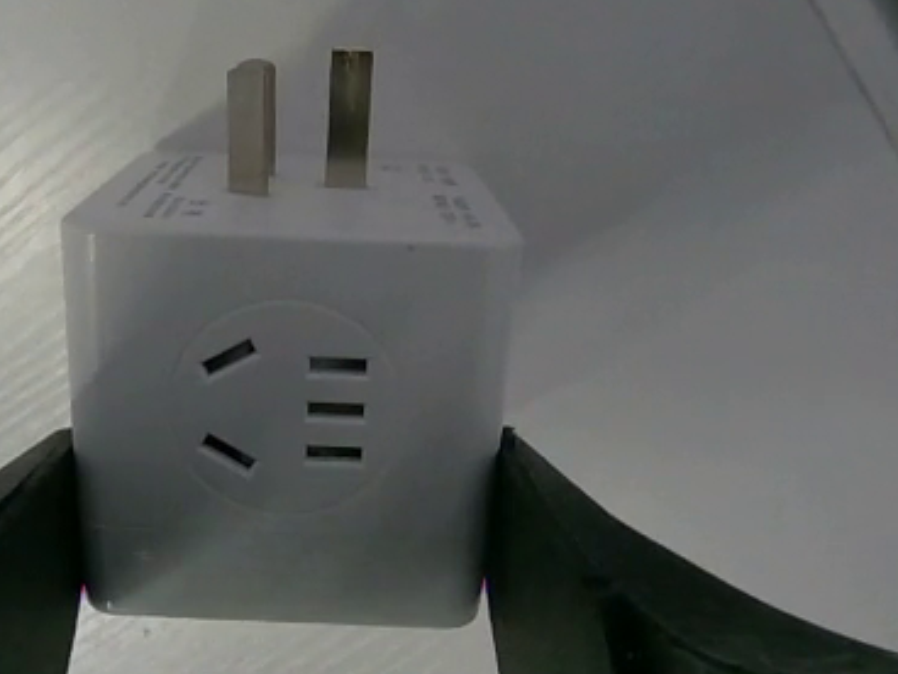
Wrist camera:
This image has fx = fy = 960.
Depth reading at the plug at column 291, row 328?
Around 12.3 cm.
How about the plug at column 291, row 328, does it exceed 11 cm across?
no
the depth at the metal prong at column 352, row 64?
That's 14.4 cm.
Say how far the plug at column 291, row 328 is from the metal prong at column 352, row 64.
Roughly 4.6 cm.
